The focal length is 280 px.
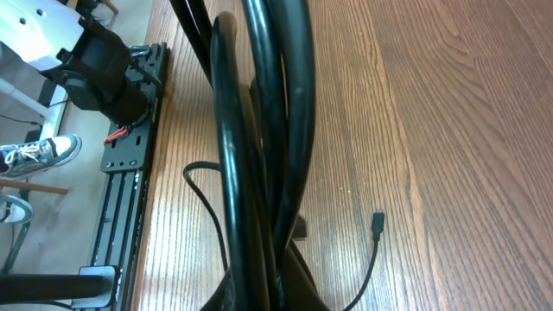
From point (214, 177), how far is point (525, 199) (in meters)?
0.39

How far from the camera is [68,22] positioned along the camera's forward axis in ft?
0.94

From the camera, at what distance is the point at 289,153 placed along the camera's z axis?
72 millimetres

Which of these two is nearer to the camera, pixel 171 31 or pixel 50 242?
pixel 171 31

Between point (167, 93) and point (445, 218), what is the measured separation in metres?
0.45

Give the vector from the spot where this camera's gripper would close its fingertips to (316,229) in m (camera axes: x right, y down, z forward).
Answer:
(0.053, 0.058, 0.252)

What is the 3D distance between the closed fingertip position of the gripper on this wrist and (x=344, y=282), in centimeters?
26.1

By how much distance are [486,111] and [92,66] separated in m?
0.50

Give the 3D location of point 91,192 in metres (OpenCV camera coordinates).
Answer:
(-0.901, 0.188, 1.372)

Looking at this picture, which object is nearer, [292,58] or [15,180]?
[292,58]

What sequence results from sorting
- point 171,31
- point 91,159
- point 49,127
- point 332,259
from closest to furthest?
1. point 332,259
2. point 171,31
3. point 91,159
4. point 49,127

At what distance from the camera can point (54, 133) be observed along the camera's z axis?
5.204ft

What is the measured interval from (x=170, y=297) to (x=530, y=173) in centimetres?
46.1

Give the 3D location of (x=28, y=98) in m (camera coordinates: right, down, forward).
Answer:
(-1.483, -0.339, 1.683)

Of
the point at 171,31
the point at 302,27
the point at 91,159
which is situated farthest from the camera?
the point at 91,159

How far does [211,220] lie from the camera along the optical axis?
371mm

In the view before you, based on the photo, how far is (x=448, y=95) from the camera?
0.40 metres

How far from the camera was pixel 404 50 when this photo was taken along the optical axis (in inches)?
17.43

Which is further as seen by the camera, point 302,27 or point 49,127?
point 49,127

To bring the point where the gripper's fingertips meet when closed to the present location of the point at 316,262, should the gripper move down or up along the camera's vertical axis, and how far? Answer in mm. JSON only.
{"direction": "down", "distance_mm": 93}

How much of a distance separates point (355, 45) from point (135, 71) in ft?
1.20

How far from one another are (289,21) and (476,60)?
0.47 metres

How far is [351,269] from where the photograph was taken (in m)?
0.32

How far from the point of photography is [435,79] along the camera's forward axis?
1.351ft

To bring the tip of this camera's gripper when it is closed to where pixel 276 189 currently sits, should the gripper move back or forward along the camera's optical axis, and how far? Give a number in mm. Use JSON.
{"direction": "back", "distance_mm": 19}

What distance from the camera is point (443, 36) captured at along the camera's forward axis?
44.2 centimetres

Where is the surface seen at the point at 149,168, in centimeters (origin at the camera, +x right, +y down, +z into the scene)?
(-18.7, 2.2, 42.1)
